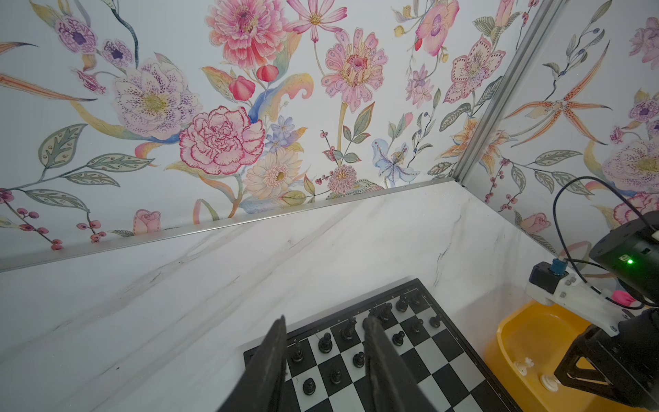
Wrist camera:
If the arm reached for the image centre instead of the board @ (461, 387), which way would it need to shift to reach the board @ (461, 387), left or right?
right
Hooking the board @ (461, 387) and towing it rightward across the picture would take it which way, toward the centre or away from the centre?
away from the centre
